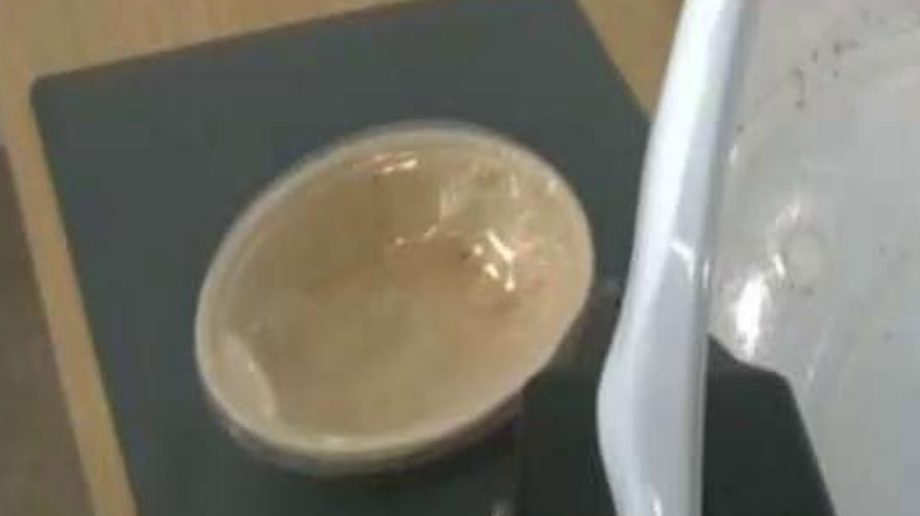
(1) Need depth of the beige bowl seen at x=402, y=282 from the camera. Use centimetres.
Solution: About 48.6 cm
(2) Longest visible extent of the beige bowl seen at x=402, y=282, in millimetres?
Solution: About 215 mm
